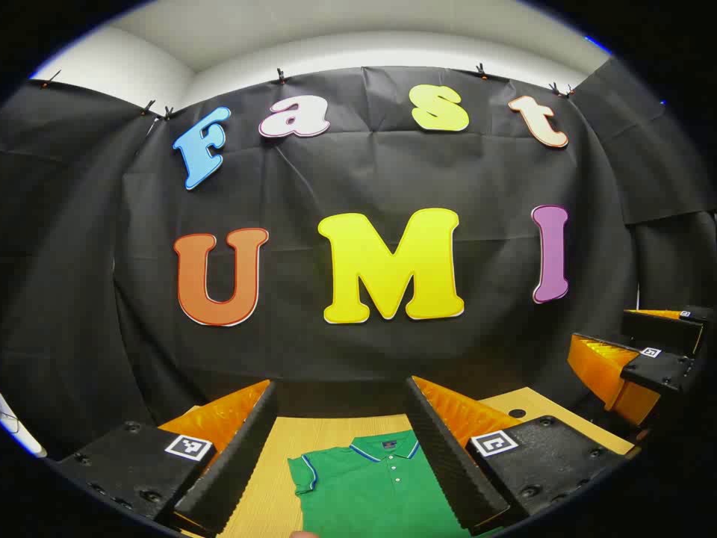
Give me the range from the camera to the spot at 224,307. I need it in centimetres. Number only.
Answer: 53.3
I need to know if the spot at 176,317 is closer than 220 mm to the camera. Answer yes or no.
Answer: no
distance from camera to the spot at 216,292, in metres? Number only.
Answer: 0.541
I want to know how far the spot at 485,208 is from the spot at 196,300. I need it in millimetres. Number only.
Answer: 835
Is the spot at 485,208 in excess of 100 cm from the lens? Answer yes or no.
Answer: no
